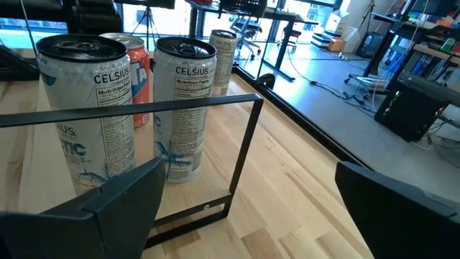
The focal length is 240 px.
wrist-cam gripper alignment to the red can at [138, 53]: 12.9cm left / 4.3cm up.
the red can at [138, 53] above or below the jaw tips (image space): Above.
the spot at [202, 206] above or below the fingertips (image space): Below.
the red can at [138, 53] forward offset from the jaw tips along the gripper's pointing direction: 20.7cm.
